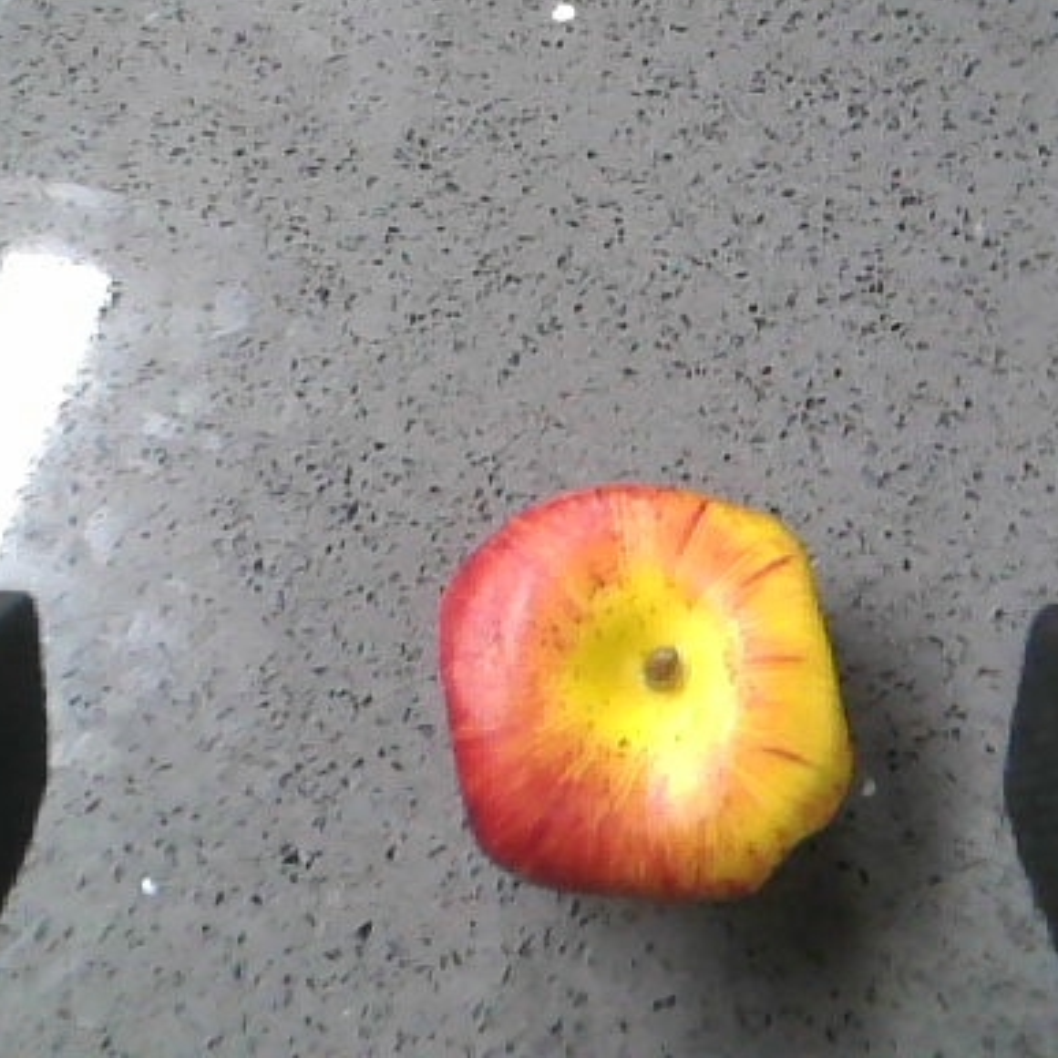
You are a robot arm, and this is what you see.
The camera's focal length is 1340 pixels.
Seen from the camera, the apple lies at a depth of 20.7 cm.
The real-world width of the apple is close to 5.8 cm.
